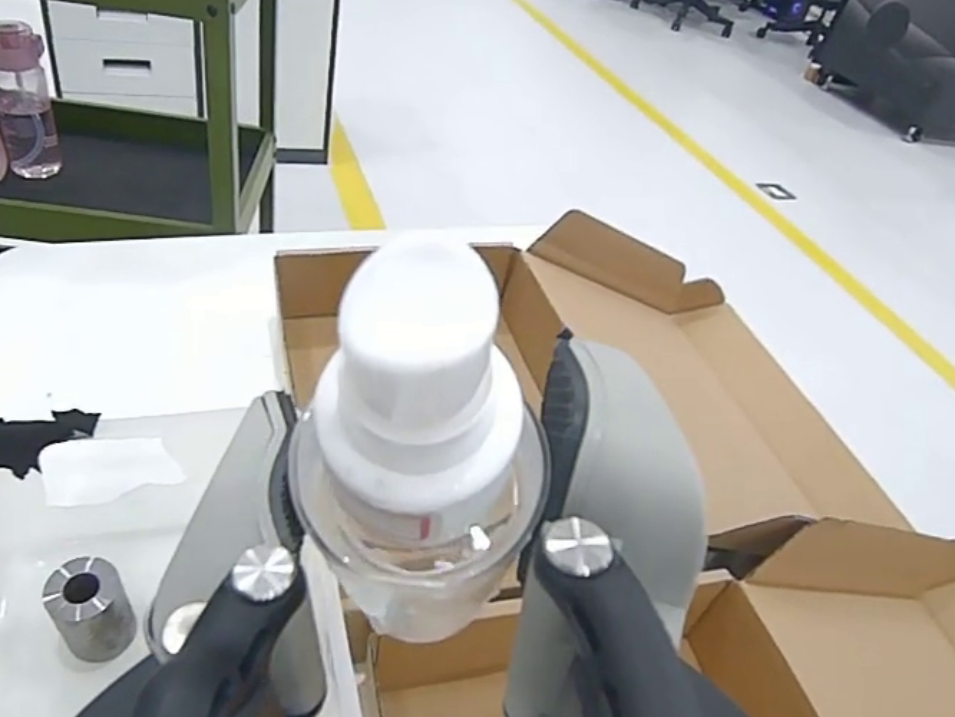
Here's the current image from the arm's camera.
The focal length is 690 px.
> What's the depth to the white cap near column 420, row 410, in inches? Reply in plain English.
Looking through the camera, the white cap near column 420, row 410 is about 3.2 in away.
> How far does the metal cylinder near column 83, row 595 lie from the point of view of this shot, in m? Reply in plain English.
Looking through the camera, the metal cylinder near column 83, row 595 is about 0.369 m away.
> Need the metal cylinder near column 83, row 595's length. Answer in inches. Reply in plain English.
Taking its longest dimension, the metal cylinder near column 83, row 595 measures about 2.4 in.
